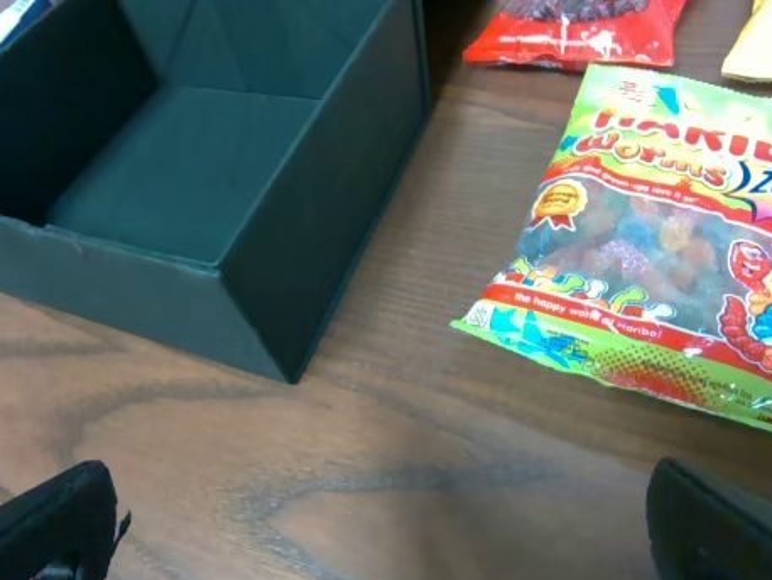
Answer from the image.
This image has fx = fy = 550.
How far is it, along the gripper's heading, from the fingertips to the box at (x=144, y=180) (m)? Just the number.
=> 0.250
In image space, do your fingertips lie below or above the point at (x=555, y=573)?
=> above
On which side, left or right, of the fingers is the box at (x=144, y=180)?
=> left
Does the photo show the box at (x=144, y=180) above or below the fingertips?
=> above
